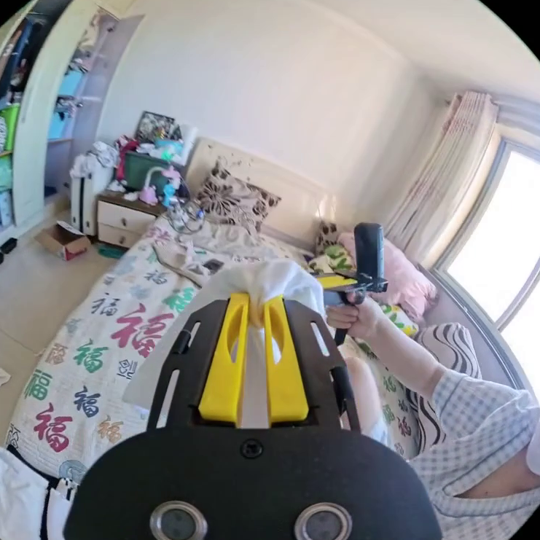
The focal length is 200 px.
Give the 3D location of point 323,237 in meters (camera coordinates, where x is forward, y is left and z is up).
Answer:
(2.141, -0.576, 0.344)

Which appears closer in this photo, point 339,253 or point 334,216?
point 339,253

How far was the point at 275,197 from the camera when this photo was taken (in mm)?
1889

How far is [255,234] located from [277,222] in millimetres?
414

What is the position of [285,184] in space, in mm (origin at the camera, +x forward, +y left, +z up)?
(2050, -167, 900)

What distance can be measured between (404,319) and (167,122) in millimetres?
2582

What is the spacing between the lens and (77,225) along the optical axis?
1.352 m

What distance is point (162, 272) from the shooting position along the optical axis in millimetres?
975

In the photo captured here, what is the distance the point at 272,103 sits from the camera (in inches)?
64.85

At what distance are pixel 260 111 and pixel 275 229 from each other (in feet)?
4.079

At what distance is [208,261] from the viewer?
1.250m

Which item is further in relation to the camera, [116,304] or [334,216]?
[334,216]

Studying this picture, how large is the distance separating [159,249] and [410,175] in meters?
2.661

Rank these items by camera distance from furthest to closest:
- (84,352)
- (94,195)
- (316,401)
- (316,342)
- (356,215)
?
(356,215) > (94,195) > (84,352) > (316,342) > (316,401)

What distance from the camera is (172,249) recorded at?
1.112m

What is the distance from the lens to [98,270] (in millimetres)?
1297

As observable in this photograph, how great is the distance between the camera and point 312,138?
73.94 inches

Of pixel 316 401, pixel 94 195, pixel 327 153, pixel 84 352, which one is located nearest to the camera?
pixel 316 401

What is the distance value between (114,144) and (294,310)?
210.4 centimetres

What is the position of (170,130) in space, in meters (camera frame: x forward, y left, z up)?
(1.525, 0.899, 1.323)

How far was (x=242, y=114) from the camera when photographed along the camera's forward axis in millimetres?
1668

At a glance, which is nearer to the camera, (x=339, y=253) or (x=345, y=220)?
(x=339, y=253)

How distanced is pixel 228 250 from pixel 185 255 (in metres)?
0.387
